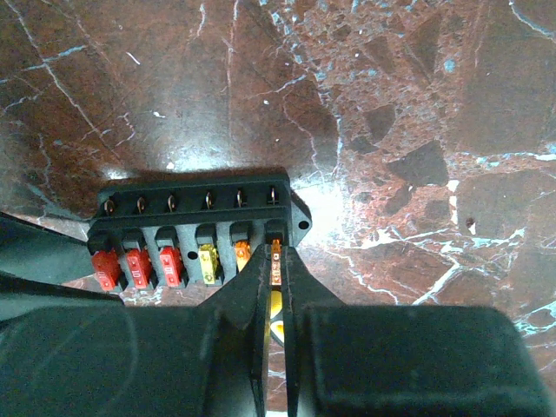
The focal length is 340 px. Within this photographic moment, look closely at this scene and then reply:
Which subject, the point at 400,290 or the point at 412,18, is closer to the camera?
the point at 412,18

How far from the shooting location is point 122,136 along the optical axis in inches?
6.08

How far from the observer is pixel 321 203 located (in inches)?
6.87

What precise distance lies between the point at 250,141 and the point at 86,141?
75 mm

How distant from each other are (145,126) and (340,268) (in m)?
0.126

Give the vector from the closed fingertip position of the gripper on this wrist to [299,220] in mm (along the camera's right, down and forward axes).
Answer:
(15, -13, 23)

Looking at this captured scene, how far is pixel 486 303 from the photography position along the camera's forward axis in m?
0.214

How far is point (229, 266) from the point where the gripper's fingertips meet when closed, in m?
0.021

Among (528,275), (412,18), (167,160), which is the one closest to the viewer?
(412,18)

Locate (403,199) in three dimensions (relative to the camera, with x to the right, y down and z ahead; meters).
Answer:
(0.063, -0.006, 0.174)

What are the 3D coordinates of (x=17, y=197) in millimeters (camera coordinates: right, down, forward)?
(-132, -7, 169)

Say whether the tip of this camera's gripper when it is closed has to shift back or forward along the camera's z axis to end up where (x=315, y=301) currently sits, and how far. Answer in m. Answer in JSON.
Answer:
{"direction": "back", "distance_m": 0.064}

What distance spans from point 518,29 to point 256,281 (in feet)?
0.471

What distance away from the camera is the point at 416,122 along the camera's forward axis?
0.506 ft

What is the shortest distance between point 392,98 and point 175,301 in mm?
164

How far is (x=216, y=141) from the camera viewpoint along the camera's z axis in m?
0.157

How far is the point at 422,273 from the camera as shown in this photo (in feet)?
0.655

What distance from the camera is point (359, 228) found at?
183mm

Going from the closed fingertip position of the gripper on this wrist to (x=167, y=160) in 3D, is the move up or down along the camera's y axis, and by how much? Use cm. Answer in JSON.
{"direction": "up", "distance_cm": 4.2}

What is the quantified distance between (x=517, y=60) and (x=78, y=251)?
211 millimetres

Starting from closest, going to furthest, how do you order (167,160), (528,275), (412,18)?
1. (412,18)
2. (167,160)
3. (528,275)

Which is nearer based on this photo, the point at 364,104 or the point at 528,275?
the point at 364,104

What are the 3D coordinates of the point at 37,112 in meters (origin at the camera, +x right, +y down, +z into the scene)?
(-0.107, -0.043, 0.148)

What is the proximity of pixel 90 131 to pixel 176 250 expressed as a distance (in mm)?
67

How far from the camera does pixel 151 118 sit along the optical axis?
151mm

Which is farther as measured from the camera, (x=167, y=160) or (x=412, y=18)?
(x=167, y=160)

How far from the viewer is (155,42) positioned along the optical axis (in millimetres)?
135
